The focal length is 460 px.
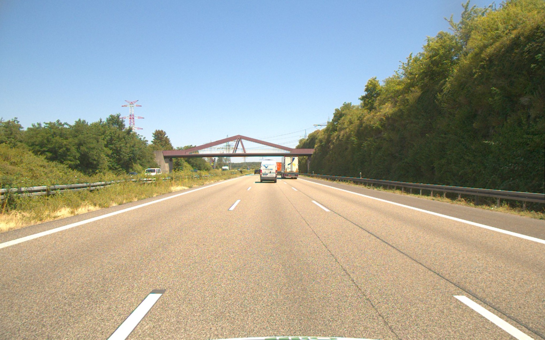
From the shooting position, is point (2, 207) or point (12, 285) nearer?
point (12, 285)

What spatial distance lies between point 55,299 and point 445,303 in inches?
178

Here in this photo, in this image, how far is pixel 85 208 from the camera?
16310 millimetres

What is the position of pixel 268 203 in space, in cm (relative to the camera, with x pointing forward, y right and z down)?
(2059, -40, 156)

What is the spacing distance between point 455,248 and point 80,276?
6921 millimetres

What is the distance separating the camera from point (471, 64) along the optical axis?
30.0 meters

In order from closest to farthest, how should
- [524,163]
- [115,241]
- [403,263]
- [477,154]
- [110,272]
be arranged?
[110,272] → [403,263] → [115,241] → [524,163] → [477,154]

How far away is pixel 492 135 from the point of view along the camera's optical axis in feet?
86.2

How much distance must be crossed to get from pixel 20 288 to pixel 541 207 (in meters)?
19.3

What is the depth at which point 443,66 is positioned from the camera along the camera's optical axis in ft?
122

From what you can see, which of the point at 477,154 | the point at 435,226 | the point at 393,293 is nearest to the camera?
the point at 393,293

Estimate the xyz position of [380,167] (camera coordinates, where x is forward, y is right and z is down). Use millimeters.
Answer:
(49806, 11236, 58)

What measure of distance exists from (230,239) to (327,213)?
667cm

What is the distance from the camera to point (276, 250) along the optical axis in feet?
28.5

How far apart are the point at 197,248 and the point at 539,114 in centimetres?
1953

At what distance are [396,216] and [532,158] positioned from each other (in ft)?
33.6

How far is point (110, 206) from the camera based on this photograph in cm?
1818

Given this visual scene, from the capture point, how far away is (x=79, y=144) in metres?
79.0

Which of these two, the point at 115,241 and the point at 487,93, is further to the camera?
the point at 487,93

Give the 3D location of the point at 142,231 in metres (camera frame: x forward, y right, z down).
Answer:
(11.02, -3.23, 1.49)

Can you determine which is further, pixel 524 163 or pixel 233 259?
pixel 524 163

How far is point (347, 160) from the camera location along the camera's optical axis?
71.4 metres

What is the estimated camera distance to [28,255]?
796 centimetres
